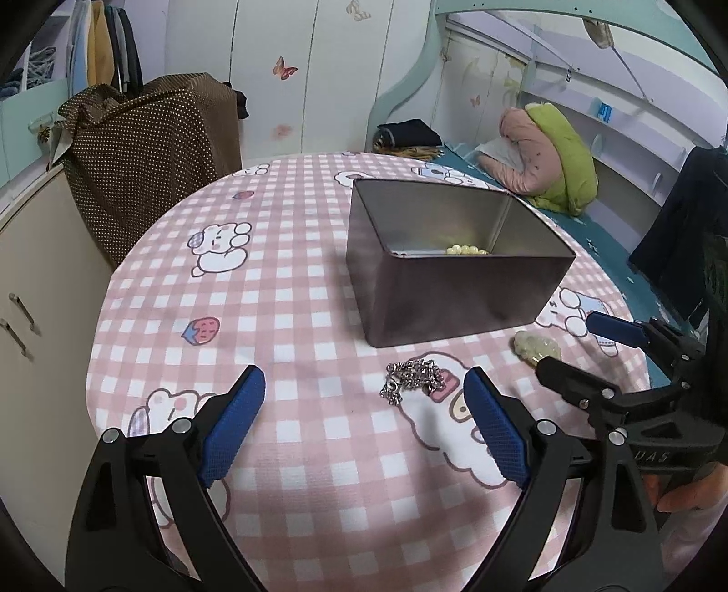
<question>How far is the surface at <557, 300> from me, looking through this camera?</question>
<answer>8.7 inches.</answer>
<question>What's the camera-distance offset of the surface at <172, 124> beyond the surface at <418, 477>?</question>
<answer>14.2 inches.</answer>
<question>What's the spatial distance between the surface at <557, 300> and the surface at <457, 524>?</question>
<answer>8.5 inches.</answer>
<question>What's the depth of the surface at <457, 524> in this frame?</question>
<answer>3.7 inches.</answer>
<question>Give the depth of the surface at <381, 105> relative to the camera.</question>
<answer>51.0 inches.</answer>
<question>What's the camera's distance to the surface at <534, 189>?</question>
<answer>45.0 inches.</answer>
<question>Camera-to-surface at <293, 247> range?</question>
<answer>9.0 inches.</answer>
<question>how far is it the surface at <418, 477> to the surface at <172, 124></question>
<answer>31.4 inches.</answer>
